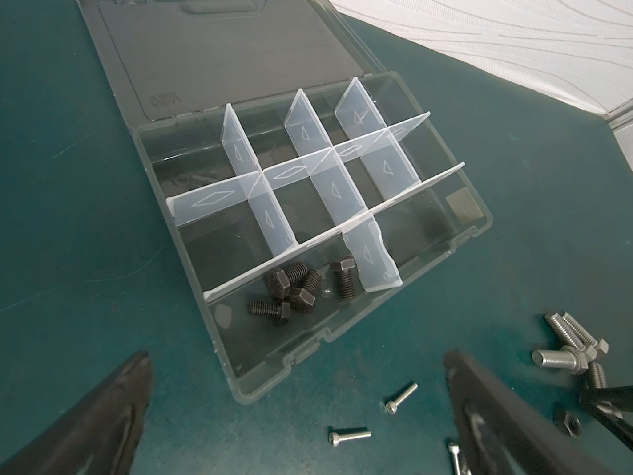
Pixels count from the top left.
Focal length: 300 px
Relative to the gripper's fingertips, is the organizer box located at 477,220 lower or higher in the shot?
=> higher
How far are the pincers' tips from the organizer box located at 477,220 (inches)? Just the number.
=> 11.6
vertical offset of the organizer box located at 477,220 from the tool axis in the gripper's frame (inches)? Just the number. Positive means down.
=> 2.8
